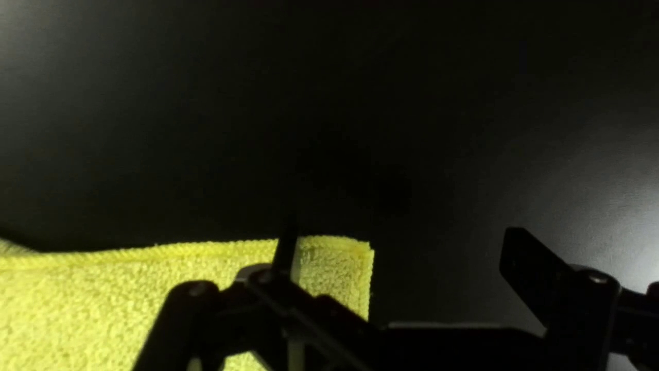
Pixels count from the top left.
The depth gap between the towel @ (x=77, y=308) and the farther spot at pixel (x=508, y=120) is 0.023 meters.
Given the spot at pixel (x=326, y=148) and the spot at pixel (x=605, y=170), the farther one from the lens is the spot at pixel (x=605, y=170).
Comparing the spot at pixel (x=473, y=310) with the spot at pixel (x=138, y=191), the object at greater depth is the spot at pixel (x=473, y=310).
Seen from the camera, the spot at pixel (x=2, y=272) lies at a depth of 0.136 meters.
The spot at pixel (x=135, y=191) lies at roughly 0.148 meters from the camera.
